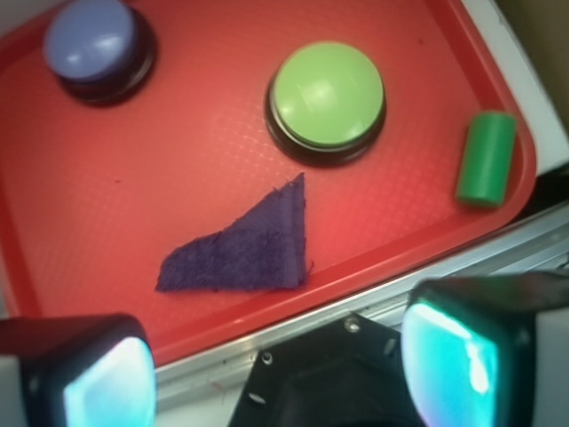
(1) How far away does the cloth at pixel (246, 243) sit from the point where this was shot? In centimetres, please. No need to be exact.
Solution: It's 23 cm away.
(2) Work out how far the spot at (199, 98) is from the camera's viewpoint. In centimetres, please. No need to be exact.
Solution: Its depth is about 25 cm.
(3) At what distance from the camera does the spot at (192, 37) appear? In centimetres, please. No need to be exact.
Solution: The camera is 26 cm from the spot at (192, 37).
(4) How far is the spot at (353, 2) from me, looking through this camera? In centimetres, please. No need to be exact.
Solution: The spot at (353, 2) sits about 26 cm away.
